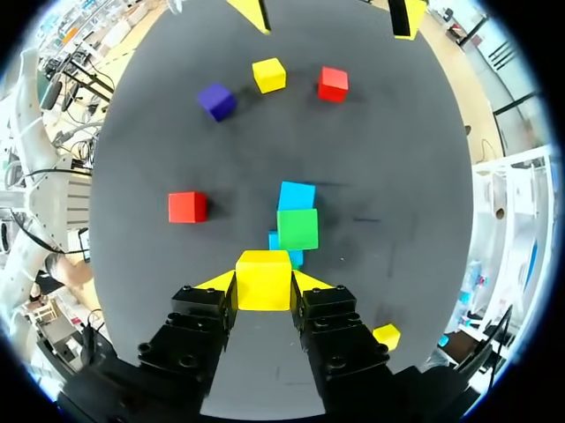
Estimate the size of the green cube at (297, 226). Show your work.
Actual size ≈ 2.9 cm
Edge pixels: (297, 210), (298, 250)
Size in pixels = √((298 - 297)² + (250 - 210)²) = 40 px
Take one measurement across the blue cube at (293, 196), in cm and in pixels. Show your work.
Actual size ≈ 3.1 cm
Edge pixels: (279, 195), (314, 199)
Size in pixels = √((314 - 279)² + (199 - 195)²) = 35 px
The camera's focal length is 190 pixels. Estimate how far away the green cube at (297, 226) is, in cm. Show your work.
Depth = focal length · actual size / size in pixels = 190 · 2.9 / 40 = 13.8 cm
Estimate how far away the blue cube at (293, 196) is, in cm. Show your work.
Depth = focal length · actual size / size in pixels = 190 · 3.1 / 35 = 16.8 cm
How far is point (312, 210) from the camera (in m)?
0.134
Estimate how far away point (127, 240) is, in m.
0.200
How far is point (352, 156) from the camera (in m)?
0.192
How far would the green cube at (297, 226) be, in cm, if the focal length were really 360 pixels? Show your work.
Depth = focal length · actual size / size in pixels = 360 · 2.9 / 40 = 26.1 cm
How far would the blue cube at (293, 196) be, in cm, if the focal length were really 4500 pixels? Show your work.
Depth = focal length · actual size / size in pixels = 4500 · 3.1 / 35 = 398.6 cm
